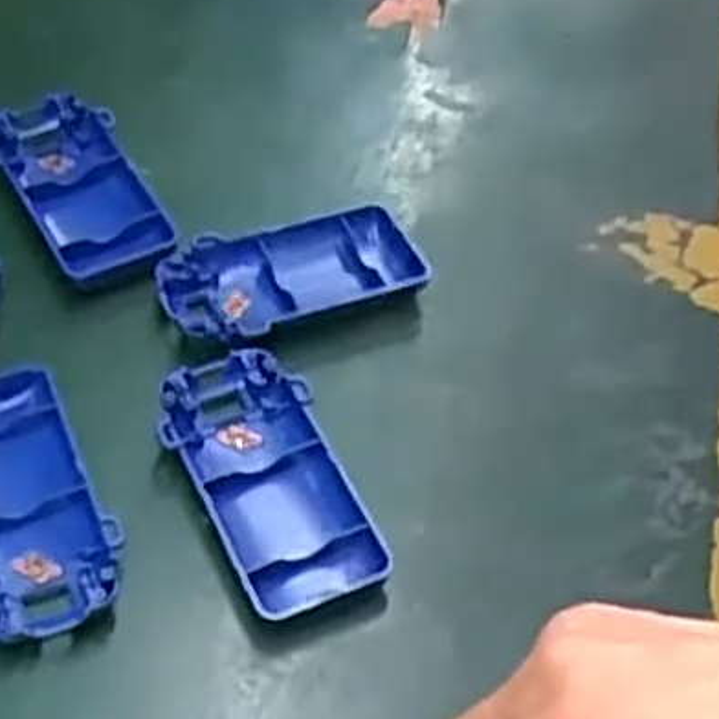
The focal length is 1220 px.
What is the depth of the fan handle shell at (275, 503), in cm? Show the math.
Edges: (205, 364), (329, 608)
Actual span ~ 8.8 cm
Apparent span = sqrt((329 - 205)**2 + (608 - 364)**2) = 274 px
Depth = focal length * actual span / apparent span = 1220 * 8.8 / 274 = 39.2 cm
